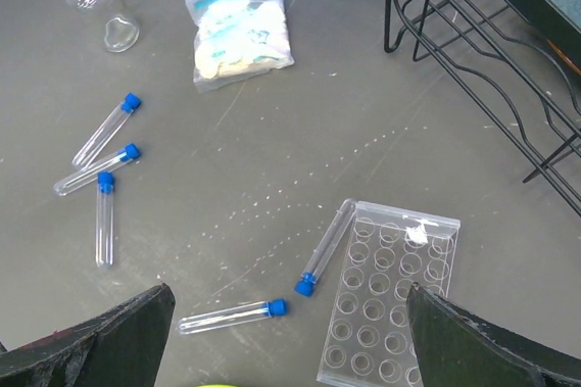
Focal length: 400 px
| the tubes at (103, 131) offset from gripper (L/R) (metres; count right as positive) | -0.183 |
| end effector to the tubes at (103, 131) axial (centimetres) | 24.7 |
